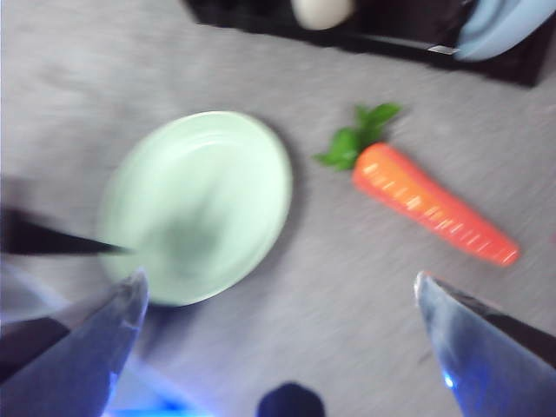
The estimated depth of the carrot at [430, 204] from the camera is 308 millimeters.
From the carrot at [430, 204] to the plate at [200, 204] it is 223 millimeters.
Seen from the camera, the plate at [200, 204] lies at a depth of 403 millimeters.
The vector from the spot at pixel [88, 184] to the spot at pixel [216, 126] has a length of 172 millimeters.
Measured from the camera, the spot at pixel [196, 43] is 493 millimeters away.
Of the spot at pixel [116, 64] and the spot at pixel [428, 75], the shallower in depth is the spot at pixel [428, 75].
The distance from the spot at pixel [428, 75] to the spot at pixel [286, 254] is 218 millimeters.
Seen from the camera, the spot at pixel [88, 184] lies at a depth of 461 millimeters.
